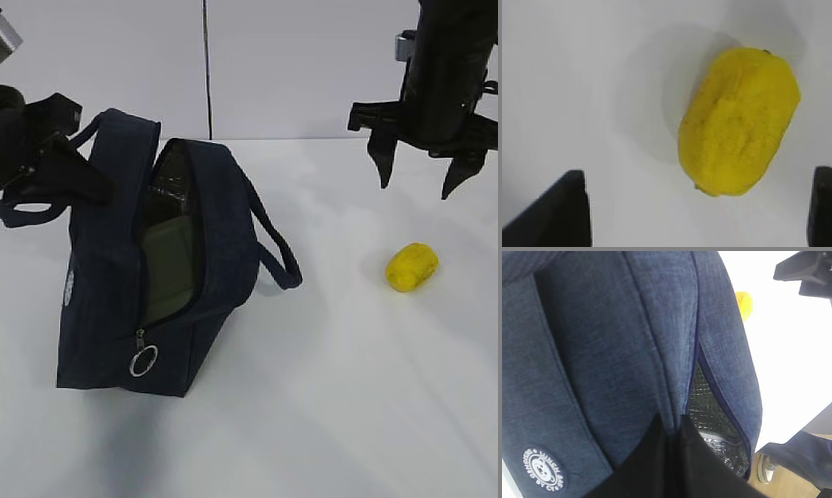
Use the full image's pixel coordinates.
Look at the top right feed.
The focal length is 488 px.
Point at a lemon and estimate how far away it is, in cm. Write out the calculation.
Location: (738, 122)
Edge pixels: (703, 191), (769, 52)
Size in pixels = √((769 − 703)² + (191 − 52)²) = 154 px
Real size ≈ 7.1 cm
Distance = focal length × real size ÷ size in pixels = 488 × 7.1 ÷ 154 = 22.5 cm
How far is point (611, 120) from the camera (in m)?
0.252
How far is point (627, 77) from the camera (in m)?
0.249
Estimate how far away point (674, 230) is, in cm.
26.0
